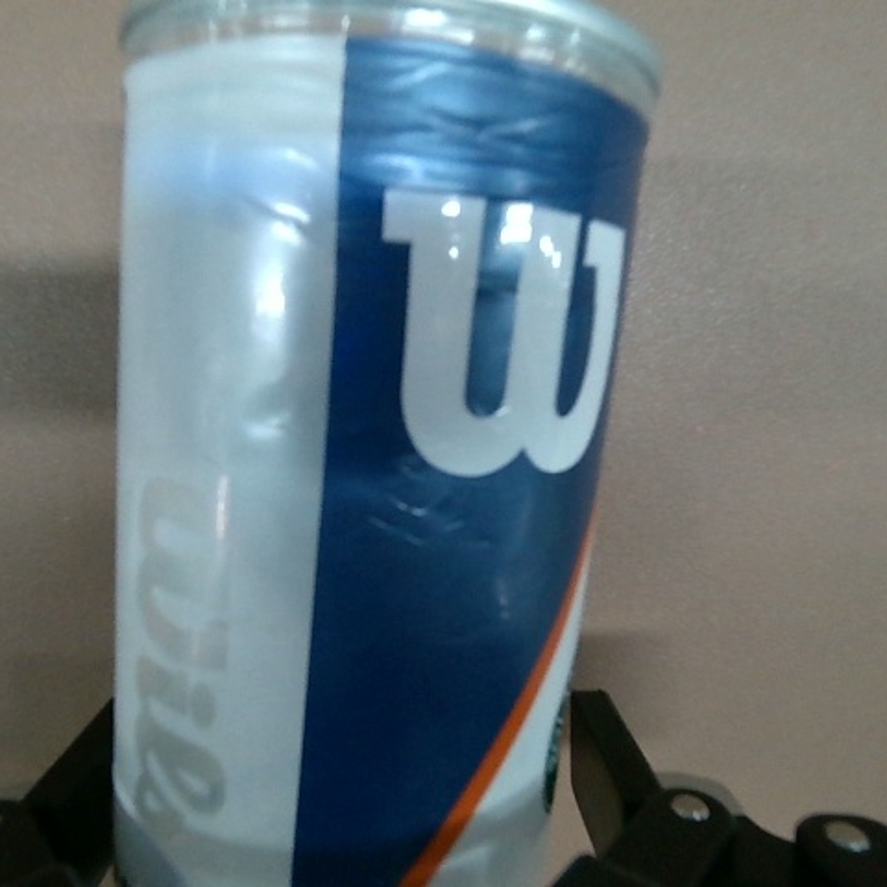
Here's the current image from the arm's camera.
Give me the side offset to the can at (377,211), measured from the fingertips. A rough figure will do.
Right by 6mm
